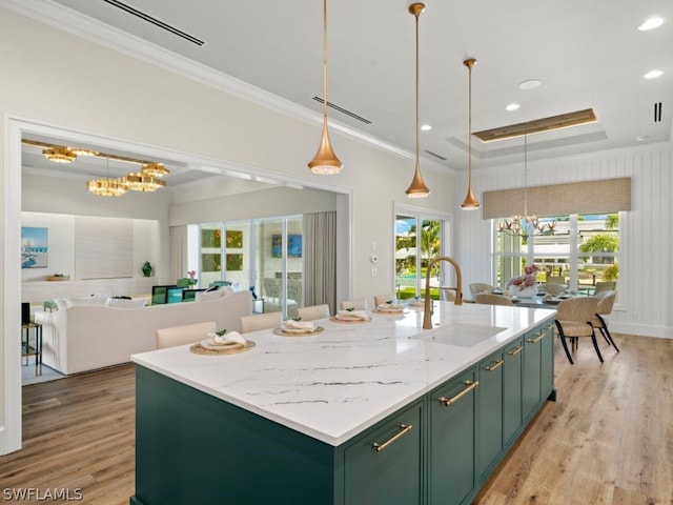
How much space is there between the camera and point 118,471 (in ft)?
7.99

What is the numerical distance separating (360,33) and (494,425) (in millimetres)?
2944

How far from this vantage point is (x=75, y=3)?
2691 mm

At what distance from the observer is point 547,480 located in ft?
7.77

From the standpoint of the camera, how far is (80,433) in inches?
116

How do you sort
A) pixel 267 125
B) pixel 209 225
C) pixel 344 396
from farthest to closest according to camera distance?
pixel 209 225 → pixel 267 125 → pixel 344 396

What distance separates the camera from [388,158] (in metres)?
6.14

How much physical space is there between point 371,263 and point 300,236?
7.25ft

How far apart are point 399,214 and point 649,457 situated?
4.60m

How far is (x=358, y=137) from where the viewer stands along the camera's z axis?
548 centimetres

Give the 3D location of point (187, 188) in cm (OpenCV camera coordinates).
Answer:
(-367, -157, 960)

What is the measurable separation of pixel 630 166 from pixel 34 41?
7.82 m

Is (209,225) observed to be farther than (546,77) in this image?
Yes

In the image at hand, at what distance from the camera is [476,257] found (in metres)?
7.98

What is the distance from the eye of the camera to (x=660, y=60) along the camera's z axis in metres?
3.49

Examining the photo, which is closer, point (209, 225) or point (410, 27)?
point (410, 27)

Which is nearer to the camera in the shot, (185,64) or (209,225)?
(185,64)

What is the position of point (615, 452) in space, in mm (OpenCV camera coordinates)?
(1934, 1388, 2695)

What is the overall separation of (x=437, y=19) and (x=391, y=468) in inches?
117

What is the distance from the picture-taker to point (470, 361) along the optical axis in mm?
1850

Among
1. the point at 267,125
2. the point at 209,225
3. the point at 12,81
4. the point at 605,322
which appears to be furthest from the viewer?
the point at 209,225

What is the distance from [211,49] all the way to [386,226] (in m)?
3.55

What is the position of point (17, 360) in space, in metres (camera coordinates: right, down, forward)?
(-2.21, 0.75, 2.69)
